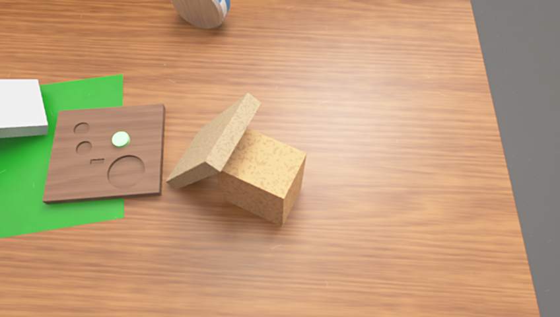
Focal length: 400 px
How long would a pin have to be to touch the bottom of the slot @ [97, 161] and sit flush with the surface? 0.3 cm
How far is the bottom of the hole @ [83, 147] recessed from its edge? 0.5 cm
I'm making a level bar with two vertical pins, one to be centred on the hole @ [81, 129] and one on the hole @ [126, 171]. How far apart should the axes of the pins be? 9.2 cm
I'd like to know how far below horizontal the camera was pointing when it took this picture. 64°
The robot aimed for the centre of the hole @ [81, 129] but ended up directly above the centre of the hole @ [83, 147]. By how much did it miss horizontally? 3.0 cm
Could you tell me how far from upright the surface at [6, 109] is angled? 62°
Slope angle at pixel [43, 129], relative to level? 90°
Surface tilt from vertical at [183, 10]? 0°
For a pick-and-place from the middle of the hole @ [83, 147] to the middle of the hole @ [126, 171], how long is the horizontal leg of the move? 6.9 cm
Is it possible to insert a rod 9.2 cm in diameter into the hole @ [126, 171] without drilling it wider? nope
